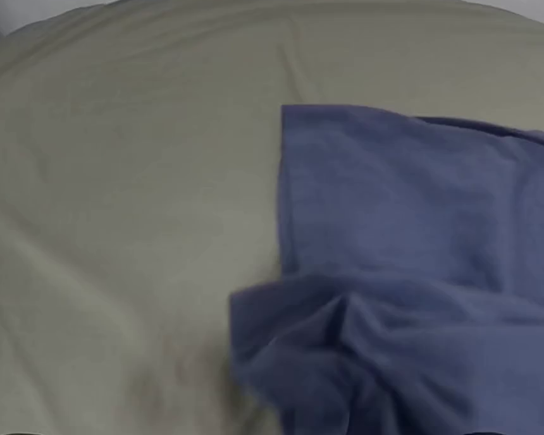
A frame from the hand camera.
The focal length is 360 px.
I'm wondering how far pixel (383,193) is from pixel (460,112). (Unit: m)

A string stretched from pixel (460,112) to pixel (383,193) would measure 0.141 meters.

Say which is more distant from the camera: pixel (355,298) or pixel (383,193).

Comparing how far pixel (355,298) and pixel (383,193) are from the camera, the farther is pixel (383,193).

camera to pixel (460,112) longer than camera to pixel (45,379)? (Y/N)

Y

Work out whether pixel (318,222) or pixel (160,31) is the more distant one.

Seen from the camera, of pixel (318,222) and pixel (160,31) the further one is pixel (160,31).

